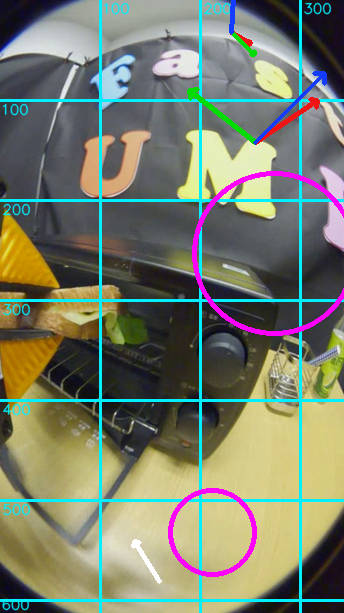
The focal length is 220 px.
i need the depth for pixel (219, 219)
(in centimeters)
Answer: Depth: 60.0 cm.
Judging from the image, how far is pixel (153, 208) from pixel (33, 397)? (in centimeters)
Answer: roughly 62.5 cm
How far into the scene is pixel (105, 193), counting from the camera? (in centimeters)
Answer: The depth is 65.2 cm.
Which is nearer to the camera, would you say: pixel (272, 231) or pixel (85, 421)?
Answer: Pixel (85, 421) is closest.
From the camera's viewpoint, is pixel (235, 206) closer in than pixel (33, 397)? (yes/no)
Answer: No.
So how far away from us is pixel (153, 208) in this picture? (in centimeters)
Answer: The camera is 63.5 cm from pixel (153, 208).
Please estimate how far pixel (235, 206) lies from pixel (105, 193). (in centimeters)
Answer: Estimated: 50.1 cm.
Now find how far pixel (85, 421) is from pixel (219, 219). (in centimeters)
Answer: Somewhere around 62.6 cm.
